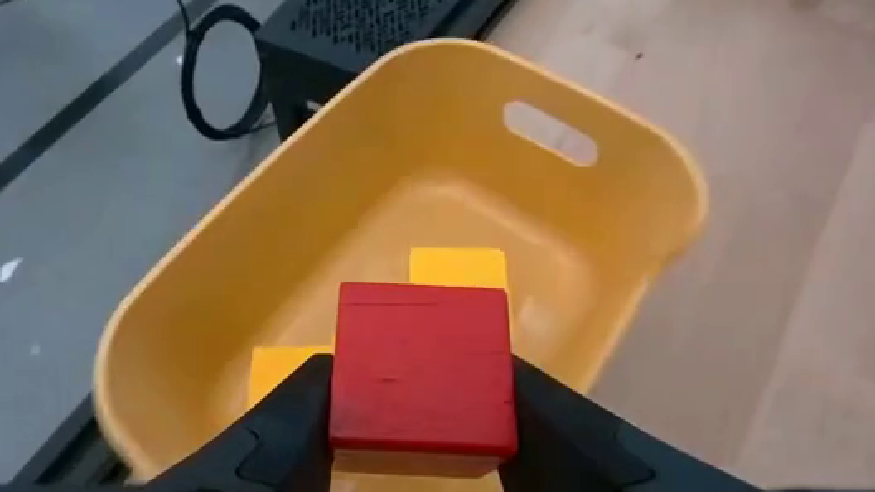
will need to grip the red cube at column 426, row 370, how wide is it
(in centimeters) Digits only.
3.1
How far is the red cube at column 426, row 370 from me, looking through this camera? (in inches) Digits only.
3.7
